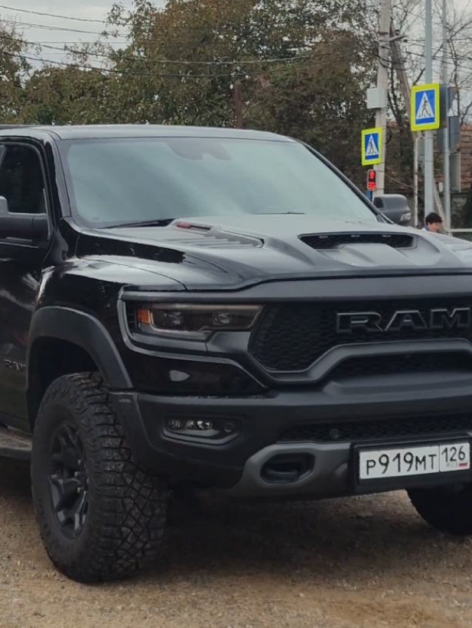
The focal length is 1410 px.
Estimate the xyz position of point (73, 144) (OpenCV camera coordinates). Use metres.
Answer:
(-0.76, -0.79, 6.53)

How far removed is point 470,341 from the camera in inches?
218

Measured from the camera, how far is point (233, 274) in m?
5.17

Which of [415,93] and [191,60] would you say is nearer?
[415,93]

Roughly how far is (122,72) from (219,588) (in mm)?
47309

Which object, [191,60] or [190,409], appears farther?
[191,60]

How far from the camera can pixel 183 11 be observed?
50.1m

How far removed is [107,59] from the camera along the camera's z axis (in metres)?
55.8

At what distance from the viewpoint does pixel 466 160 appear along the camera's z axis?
4386 centimetres

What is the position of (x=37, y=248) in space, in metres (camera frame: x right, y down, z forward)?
(-0.87, -0.29, 6.14)

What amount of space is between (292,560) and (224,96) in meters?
44.8

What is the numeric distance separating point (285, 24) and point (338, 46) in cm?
638

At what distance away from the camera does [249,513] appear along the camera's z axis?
22.6 ft

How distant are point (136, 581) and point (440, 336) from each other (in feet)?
4.99

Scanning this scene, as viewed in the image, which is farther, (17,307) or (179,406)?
(17,307)

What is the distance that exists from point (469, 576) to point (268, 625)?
107 cm

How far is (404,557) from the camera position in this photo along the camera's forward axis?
5.99m

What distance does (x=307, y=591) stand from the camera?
5431 mm

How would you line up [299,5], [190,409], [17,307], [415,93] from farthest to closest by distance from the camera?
[299,5]
[415,93]
[17,307]
[190,409]

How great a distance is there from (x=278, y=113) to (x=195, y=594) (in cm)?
4025

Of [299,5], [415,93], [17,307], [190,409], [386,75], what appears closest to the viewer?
[190,409]

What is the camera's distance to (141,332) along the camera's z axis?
5.24 meters

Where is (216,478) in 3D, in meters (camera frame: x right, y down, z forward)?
(-0.07, 0.61, 5.21)
